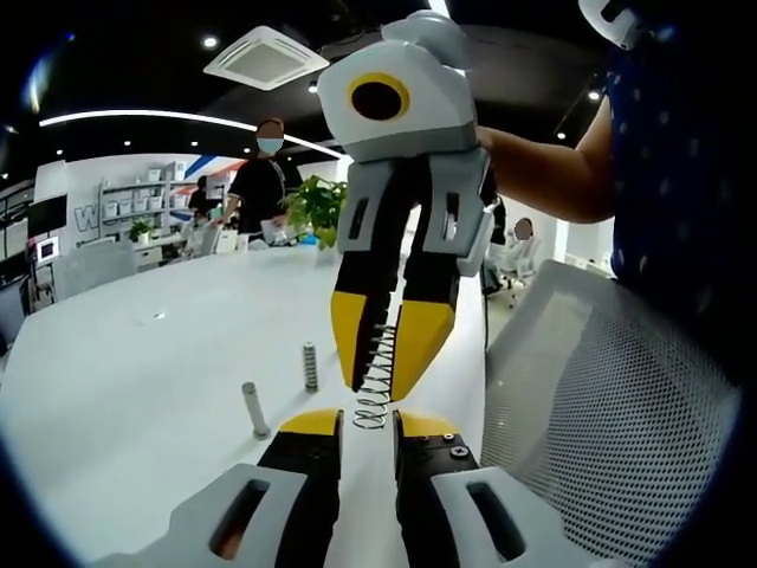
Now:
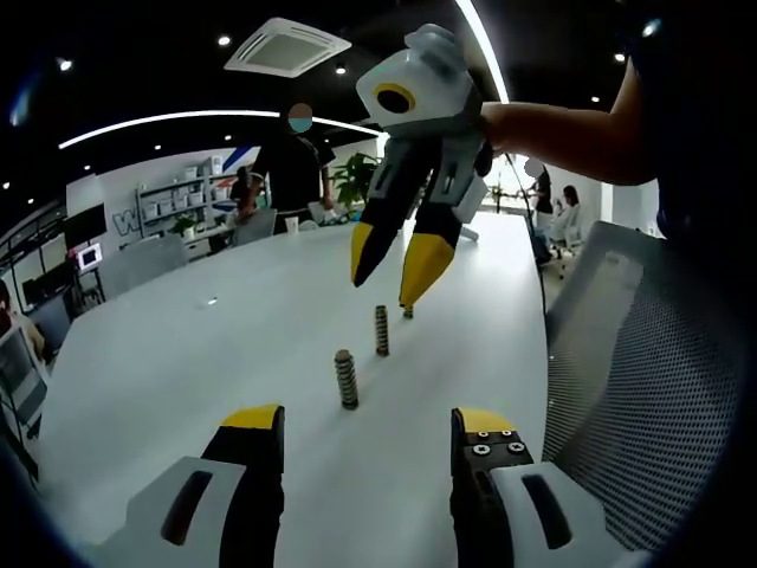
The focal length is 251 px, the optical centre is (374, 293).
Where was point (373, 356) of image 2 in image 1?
[302, 392]
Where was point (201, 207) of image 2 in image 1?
[159, 213]
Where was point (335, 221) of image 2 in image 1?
[285, 243]
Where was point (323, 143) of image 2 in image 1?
[287, 163]
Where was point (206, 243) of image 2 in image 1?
[159, 251]
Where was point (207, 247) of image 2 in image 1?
[159, 256]
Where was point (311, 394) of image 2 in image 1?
[241, 424]
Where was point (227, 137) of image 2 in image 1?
[194, 143]
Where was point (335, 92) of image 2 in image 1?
[303, 111]
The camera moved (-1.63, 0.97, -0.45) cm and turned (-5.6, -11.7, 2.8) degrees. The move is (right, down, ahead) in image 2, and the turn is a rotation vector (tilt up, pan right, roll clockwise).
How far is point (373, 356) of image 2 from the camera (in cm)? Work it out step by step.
Same point in image 1: (302, 392)
Lens distortion: too large to triangulate
Estimated depth ~ 27.4 cm
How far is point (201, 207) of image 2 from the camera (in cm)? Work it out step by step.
Same point in image 1: (159, 213)
Lens distortion: too large to triangulate
Estimated depth ~ 379.0 cm
